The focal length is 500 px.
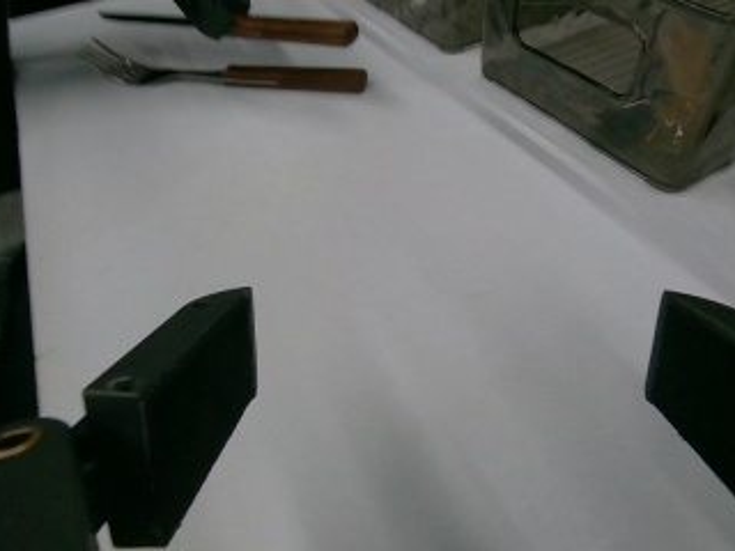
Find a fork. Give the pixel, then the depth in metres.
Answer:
[226, 76], 0.337 metres

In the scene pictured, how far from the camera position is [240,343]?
8.7cm

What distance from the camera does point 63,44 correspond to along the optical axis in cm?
42.6

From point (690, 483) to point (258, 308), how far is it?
6.28 inches

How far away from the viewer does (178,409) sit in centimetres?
7.0

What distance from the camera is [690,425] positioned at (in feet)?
0.27

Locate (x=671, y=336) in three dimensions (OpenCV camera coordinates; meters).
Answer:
(0.054, 0.011, 0.085)

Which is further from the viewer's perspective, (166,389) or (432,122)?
(432,122)

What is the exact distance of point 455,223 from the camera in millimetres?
221

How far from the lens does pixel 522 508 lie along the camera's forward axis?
140mm

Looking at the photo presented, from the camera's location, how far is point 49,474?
0.180ft

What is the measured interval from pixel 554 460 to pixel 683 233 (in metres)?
0.12

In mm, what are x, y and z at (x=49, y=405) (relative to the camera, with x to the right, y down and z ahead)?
(-115, 47, 189)

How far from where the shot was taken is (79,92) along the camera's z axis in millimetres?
362

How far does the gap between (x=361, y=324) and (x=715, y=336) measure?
0.13 m

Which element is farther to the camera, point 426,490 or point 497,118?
point 497,118

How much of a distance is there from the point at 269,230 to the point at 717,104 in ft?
0.64

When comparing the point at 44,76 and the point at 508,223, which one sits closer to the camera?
the point at 508,223

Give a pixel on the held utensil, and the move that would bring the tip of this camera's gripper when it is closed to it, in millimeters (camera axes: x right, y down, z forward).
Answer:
(290, 28), offset (-59, -145, 170)
